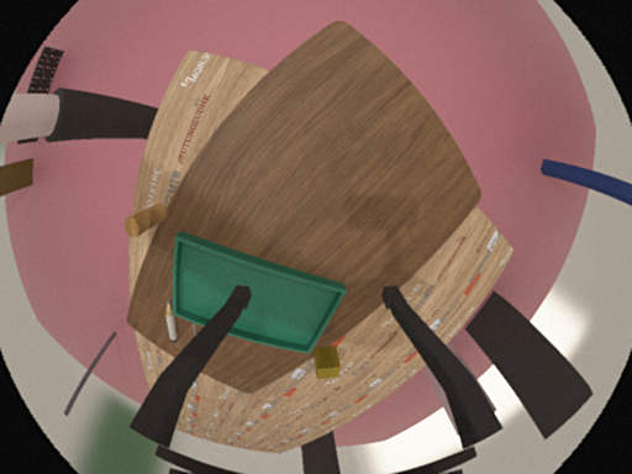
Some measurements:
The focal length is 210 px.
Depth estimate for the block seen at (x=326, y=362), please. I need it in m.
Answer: 0.254
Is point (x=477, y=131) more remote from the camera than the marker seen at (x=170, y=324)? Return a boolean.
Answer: True
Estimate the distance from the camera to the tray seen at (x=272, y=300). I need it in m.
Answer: 0.237
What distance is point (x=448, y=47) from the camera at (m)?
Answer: 0.709
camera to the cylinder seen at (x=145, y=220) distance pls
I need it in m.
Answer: 0.150
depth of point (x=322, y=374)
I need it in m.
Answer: 0.250
